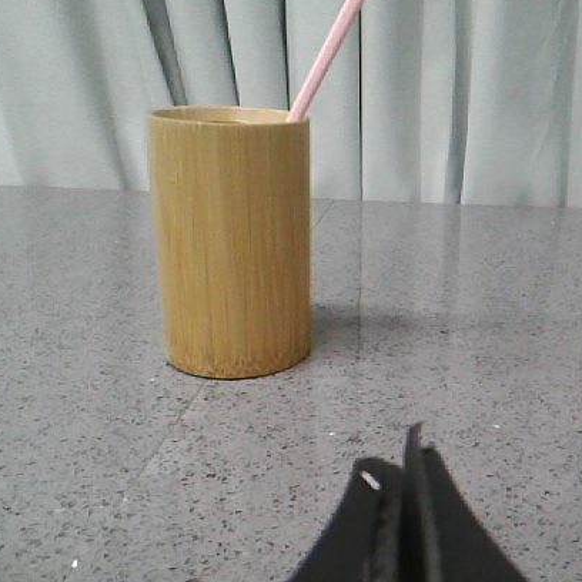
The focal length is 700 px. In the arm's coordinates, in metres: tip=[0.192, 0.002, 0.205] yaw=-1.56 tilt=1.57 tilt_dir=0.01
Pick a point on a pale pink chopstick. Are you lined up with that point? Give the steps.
Pale pink chopstick: pixel (330, 52)
Spot straight below the gripper: below the image
Error right in the image ≈ -0.031 m
Error up in the image ≈ 0.263 m
Image right, in the arm's axes = (cos(yaw), sin(yaw)) = (cos(-1.56), sin(-1.56)) = (0.011, -1.000)
Image up, in the arm's axes = (-sin(yaw), cos(yaw)) = (1.000, 0.011)
Move = error right * image right + error up * image up = -0.031 * (0.011, -1.000) + 0.263 * (1.000, 0.011) = (0.263, 0.034) m
New position = tip + move = (0.192, 0.002) + (0.263, 0.034) = (0.455, 0.036) m
Length of the move = sqrt(0.263^2 + 0.034^2) = 0.265 m
Lined up (within 0.02 m)? 0.265 >= 0.02, so no
